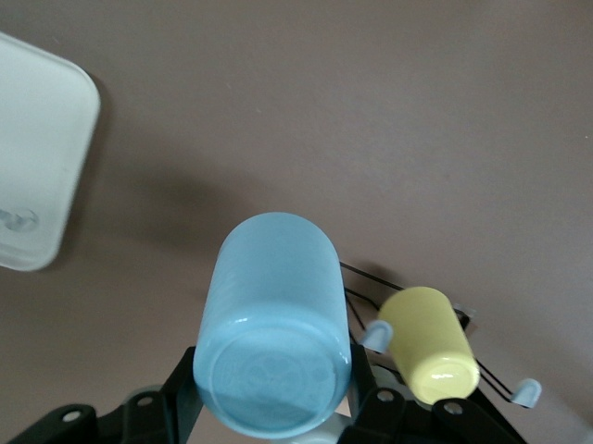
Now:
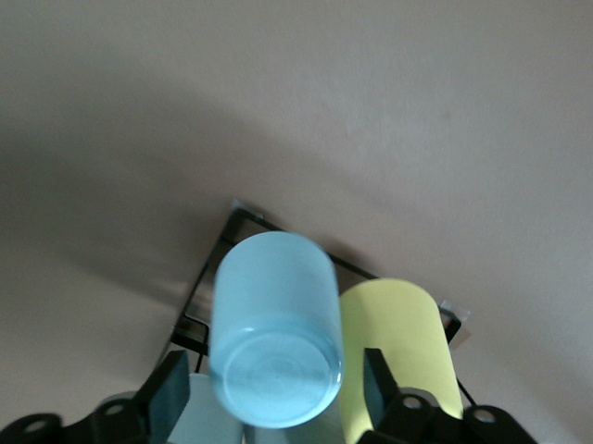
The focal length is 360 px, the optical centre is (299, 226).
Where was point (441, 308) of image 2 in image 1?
[454, 308]
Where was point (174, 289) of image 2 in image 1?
hidden
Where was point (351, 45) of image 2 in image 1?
[382, 138]
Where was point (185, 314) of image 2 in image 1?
hidden
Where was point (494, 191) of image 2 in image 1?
[484, 225]
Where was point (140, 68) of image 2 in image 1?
[244, 163]
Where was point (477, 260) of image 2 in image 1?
[477, 273]
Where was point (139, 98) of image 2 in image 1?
[243, 182]
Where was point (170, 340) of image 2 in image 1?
hidden
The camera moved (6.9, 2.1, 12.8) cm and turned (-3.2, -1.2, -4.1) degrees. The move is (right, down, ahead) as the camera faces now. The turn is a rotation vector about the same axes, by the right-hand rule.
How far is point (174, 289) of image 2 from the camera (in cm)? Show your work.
In image 1: hidden, so can't triangulate
Depth by eye: about 30.8 cm
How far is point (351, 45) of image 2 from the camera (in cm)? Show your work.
In image 1: (382, 138)
Lens distortion: small
Corrected for the turn = (382, 138) rotated by (3.2, 1.2, 4.1) degrees = (398, 122)
Parallax in y = 122 - 45 = 77 px
Pixels from centre = 122 - 226 = -104 px
Depth = (focal length * move down - pixels from centre * move ahead) / parallax = (360 * 2.1 - (-104) * 12.8) / 77 = (756 - (-1331.2)) / 77 = 2087.2 / 77 = 27.1 cm
